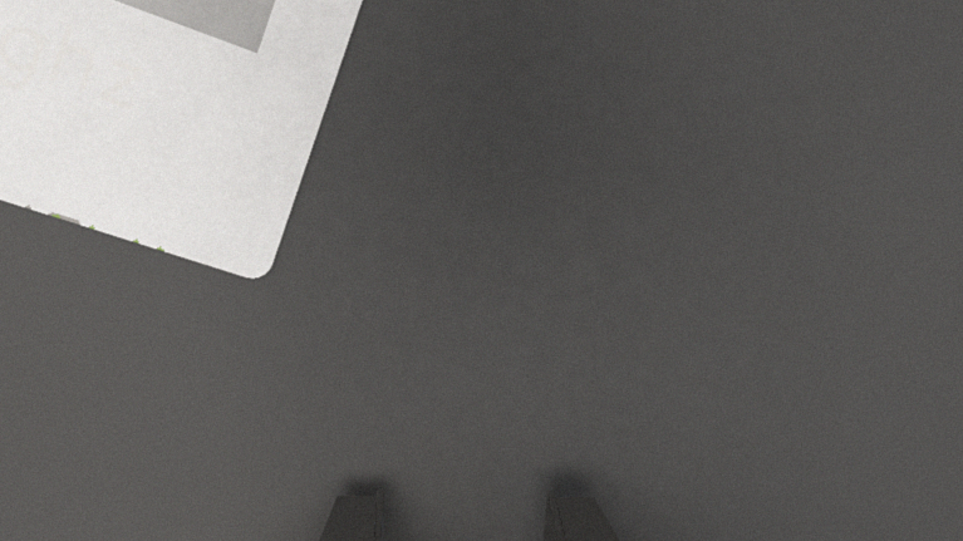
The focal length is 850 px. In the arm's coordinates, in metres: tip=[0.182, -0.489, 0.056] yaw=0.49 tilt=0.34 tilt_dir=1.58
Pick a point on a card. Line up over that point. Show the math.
Card: at (126, 79)
Going straight down, the gripper lands at: (455, 505)
Offset right in the picture ≈ -0.053 m
Offset up in the picture ≈ 0.071 m
Picture right, in the arm's axes = (cos(yaw), sin(yaw)) = (cos(0.49), sin(0.49)) = (0.882, 0.471)
Picture up, in the arm's axes = (-sin(yaw), cos(yaw)) = (-0.471, 0.882)
Move = offset right × picture right + offset up × picture up = -0.053 × (0.882, 0.471) + 0.071 × (-0.471, 0.882) = (-0.080, 0.038) m
Target = tip + move = (0.182, -0.489) + (-0.080, 0.038) = (0.102, -0.451) m
Length of the move = √((-0.080)² + 0.038²) = 0.089 m
Lined up before moving (within 0.02 m)? 0.089 ≥ 0.02, so no
